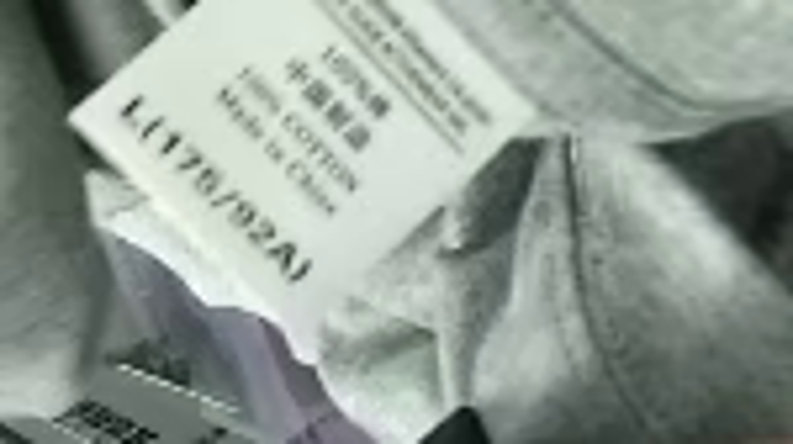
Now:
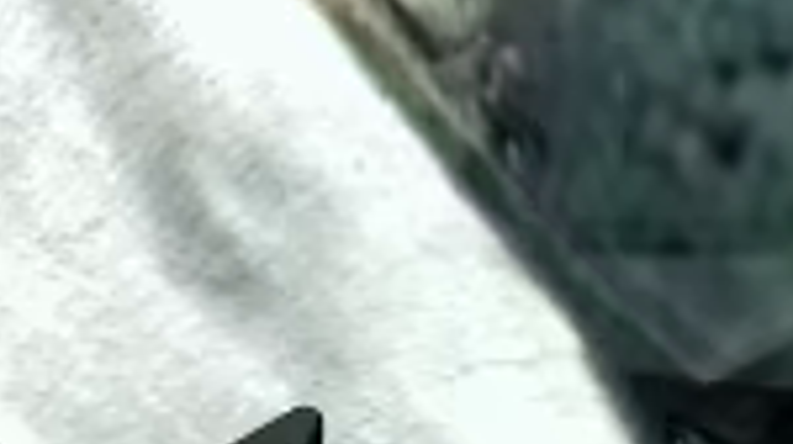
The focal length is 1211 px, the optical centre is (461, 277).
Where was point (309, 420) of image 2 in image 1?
on the gripper
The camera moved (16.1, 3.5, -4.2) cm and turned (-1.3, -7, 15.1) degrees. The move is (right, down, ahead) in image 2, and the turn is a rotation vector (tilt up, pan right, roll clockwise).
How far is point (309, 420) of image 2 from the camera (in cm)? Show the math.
In image 1: it moves with the camera, so can't triangulate
Depth by eye: about 15.7 cm
